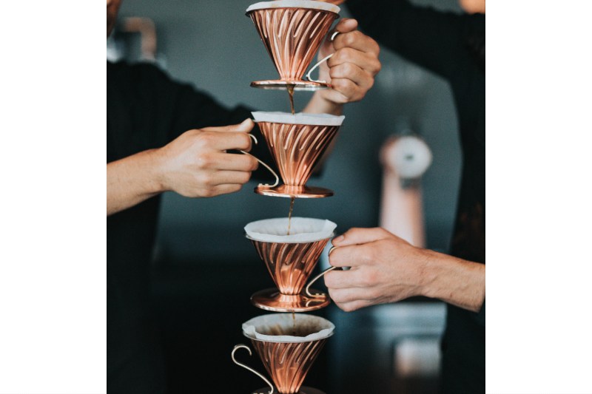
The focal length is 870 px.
width (the copper pour-over dripper seen at (290, 262)) (inches) = 4.7
the white paper coffee filter seen at (296, 230) length estimate (inches) = 4.6
sensor-to-fluted copper cone seen at (297, 148) distance (inches) = 42.9
the white paper coffee filter seen at (296, 230) z-depth (inches) = 45.7
depth reading for the copper pour-over dripper seen at (290, 262) (inches) = 43.7
